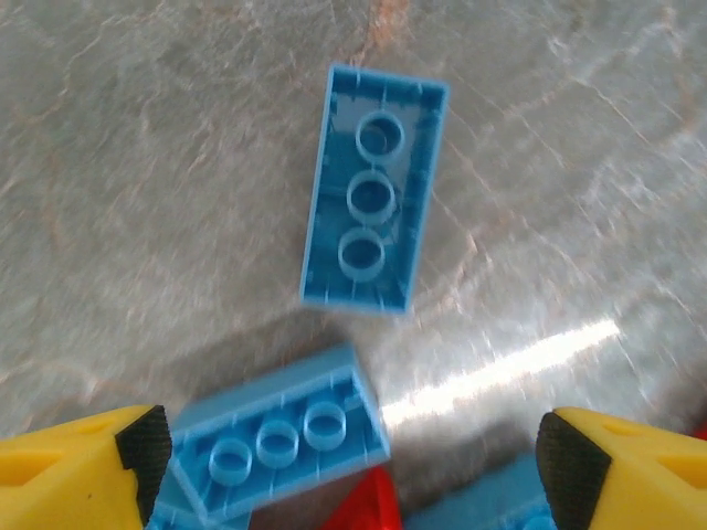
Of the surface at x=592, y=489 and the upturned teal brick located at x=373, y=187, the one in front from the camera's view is the surface at x=592, y=489.
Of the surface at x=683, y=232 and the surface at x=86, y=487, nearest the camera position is the surface at x=86, y=487.
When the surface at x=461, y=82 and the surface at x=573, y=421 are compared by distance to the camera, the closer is the surface at x=573, y=421.
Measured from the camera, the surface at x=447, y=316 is 14.9 cm away.
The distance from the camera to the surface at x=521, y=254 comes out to 14.6 cm.
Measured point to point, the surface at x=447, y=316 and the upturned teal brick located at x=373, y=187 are 5.6 cm apart.
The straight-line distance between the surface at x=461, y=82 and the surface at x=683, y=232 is 9.2 cm.
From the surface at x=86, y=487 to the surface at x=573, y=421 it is 8.4 cm.
